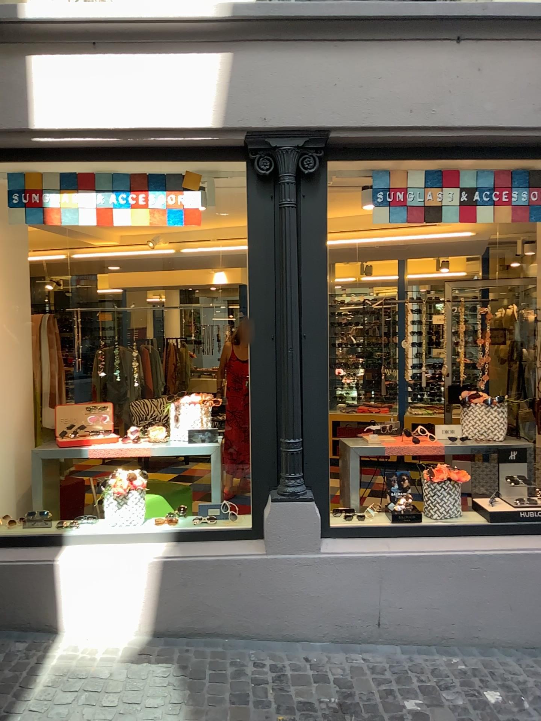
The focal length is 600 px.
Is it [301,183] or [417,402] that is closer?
[301,183]

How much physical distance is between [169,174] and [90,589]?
2348 mm

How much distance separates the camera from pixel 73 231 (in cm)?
338

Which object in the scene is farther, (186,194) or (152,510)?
(152,510)

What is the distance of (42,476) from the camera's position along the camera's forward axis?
4387 mm

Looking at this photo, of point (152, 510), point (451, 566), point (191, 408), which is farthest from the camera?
point (191, 408)

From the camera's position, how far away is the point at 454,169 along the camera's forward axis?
3.43m

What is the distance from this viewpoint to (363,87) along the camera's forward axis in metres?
3.18

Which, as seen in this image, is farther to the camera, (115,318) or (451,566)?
(115,318)

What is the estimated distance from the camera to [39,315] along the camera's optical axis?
13.8 ft

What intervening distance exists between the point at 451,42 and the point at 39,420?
345 cm

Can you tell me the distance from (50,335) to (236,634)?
2.35 meters

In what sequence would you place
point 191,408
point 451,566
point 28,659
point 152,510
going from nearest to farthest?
point 28,659 < point 451,566 < point 152,510 < point 191,408

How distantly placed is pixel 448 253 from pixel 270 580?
9.92ft

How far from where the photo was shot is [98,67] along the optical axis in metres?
3.13

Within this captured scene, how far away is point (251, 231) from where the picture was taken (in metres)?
3.40

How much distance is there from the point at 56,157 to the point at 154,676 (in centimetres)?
276

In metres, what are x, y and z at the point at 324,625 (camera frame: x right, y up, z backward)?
(0.29, -1.49, -3.35)

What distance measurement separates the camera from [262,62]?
10.3ft

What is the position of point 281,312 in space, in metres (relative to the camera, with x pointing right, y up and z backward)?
(0.06, 0.26, -3.36)

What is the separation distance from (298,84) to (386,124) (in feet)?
1.66

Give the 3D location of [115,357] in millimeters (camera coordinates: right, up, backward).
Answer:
(-1048, 5, -4035)

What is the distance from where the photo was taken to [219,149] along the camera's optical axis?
129 inches
